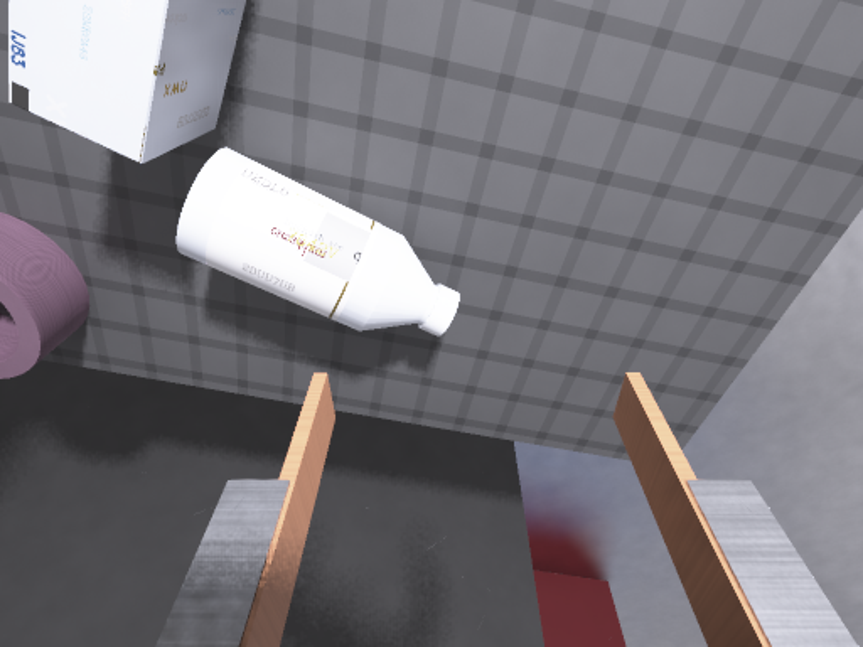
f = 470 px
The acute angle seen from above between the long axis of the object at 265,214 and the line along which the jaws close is 29 deg.
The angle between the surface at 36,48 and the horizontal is 0 deg.
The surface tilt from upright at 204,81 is 0 deg.
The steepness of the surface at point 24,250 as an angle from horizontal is 90 deg.
